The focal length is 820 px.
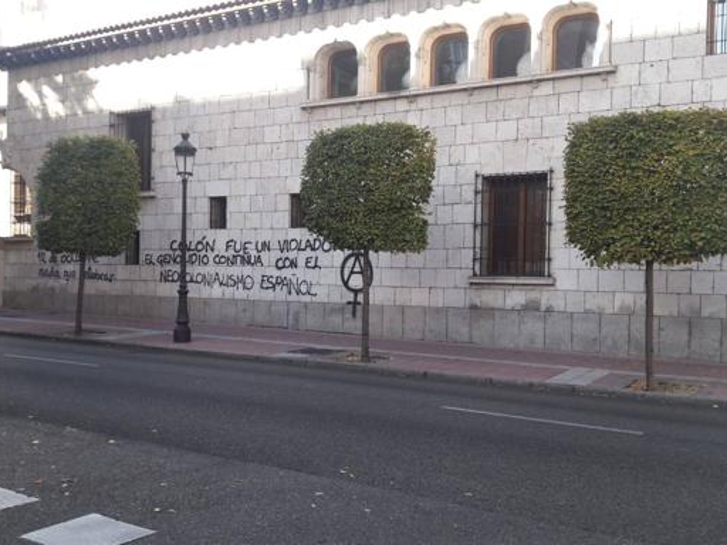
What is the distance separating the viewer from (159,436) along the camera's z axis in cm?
775

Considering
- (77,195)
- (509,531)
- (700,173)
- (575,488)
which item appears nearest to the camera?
(509,531)

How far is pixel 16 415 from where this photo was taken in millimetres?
8621

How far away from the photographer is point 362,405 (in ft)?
33.1

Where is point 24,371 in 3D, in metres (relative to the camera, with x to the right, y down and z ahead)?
(-5.07, 1.48, 12.14)

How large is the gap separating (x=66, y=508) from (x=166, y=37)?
761 inches

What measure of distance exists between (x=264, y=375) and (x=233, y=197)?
925 cm

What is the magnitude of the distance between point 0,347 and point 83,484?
1122 cm

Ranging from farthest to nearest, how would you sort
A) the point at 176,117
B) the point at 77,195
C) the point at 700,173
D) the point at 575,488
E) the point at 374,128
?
1. the point at 176,117
2. the point at 77,195
3. the point at 374,128
4. the point at 700,173
5. the point at 575,488

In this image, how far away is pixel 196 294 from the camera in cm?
2193

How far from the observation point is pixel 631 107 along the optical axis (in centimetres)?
1602

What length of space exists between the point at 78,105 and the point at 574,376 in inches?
699

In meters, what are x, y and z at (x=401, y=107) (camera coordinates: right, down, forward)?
(0.85, -3.73, 18.57)

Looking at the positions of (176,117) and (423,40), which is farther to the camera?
(176,117)

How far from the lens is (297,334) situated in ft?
63.2

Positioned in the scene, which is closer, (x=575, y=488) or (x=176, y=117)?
(x=575, y=488)

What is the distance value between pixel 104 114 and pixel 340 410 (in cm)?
1736

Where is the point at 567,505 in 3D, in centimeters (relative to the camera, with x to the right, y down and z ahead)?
(142, 163, 580)

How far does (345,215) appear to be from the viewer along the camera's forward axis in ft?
48.9

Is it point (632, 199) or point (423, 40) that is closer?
point (632, 199)

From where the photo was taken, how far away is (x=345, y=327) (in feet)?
63.2

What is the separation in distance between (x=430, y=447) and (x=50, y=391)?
533cm

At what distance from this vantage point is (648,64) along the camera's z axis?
52.2ft
